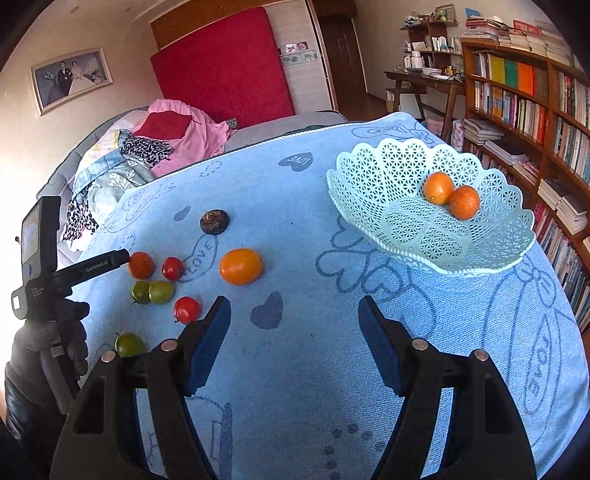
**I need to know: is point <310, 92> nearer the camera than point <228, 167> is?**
no

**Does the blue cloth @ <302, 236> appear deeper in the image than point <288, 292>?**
yes

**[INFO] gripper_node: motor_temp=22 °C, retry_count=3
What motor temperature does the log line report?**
22 °C

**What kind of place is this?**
It is a home living space with bookshelves and a sofa or bed in the background.

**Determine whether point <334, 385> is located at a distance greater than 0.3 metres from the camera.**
no

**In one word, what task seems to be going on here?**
Sorting

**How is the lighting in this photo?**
The room is evenly and brightly lit, with a very bright patch at the left edge.

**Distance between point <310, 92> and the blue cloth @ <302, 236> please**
roughly 3.32 metres

